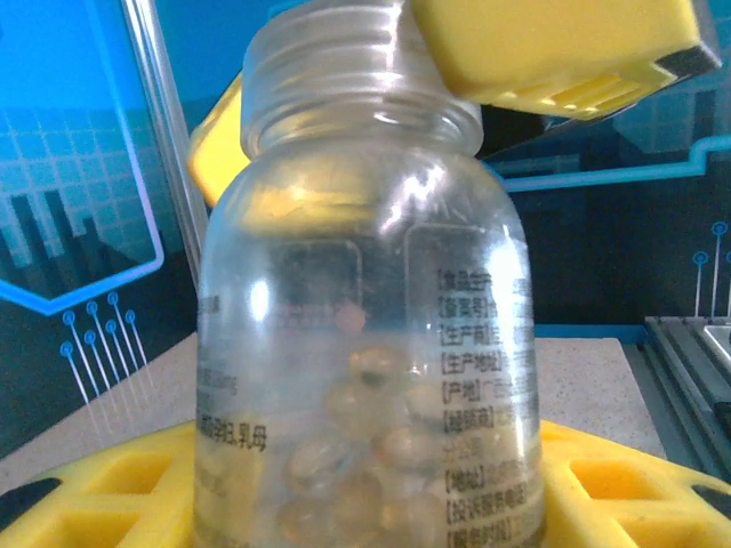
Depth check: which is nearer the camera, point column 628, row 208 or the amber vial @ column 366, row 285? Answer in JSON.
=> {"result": "amber vial @ column 366, row 285"}
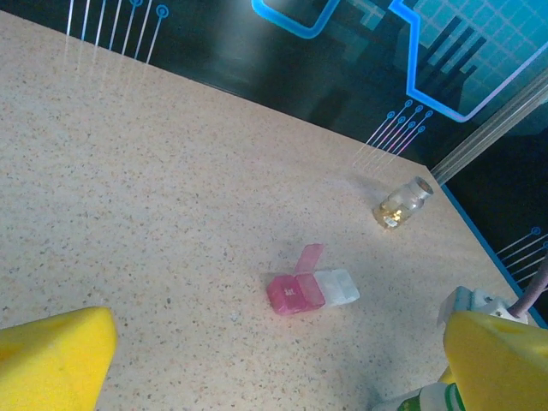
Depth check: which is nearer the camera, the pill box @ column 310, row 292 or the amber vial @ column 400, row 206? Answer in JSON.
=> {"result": "pill box"}
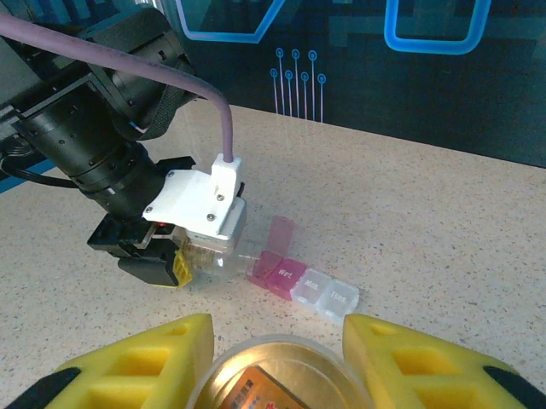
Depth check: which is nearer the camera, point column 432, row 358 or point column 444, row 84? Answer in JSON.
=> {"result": "point column 432, row 358"}
